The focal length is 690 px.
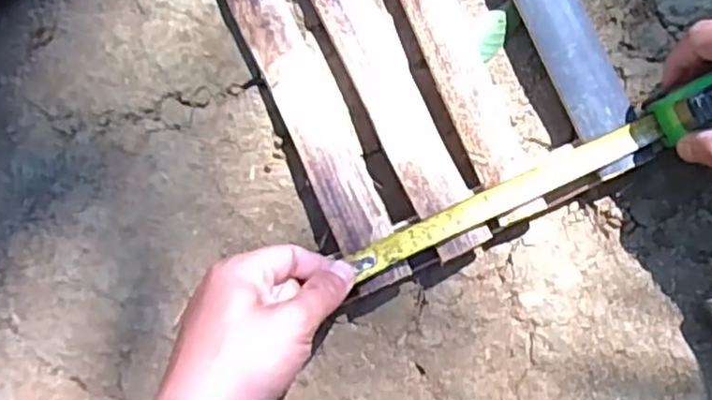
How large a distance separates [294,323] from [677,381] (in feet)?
0.811

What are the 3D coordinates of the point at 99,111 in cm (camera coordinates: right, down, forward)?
(-16.8, -6.1, 48.7)

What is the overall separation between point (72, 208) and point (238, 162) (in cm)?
11.4

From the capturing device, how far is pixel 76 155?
19.30 inches

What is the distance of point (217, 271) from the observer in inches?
15.40

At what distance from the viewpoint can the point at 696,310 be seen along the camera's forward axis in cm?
42.5

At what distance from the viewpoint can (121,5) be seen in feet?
1.591

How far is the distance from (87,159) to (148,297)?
10.1cm

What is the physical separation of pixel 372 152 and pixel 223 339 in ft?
0.527

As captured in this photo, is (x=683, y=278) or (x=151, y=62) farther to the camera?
(x=151, y=62)

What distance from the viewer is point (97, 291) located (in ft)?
1.580

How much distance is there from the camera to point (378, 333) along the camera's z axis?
0.461 m

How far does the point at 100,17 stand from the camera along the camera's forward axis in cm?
48.8

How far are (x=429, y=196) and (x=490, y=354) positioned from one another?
11.1 centimetres

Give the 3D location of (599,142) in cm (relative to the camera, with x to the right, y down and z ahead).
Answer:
(15.3, -3.6, 41.6)

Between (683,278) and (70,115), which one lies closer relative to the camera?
(683,278)

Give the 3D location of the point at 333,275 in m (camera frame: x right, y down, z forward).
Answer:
(-0.011, 0.043, 0.412)

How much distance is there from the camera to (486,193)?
42.2cm

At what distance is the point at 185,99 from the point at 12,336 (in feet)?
0.625

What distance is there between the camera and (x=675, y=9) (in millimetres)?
431
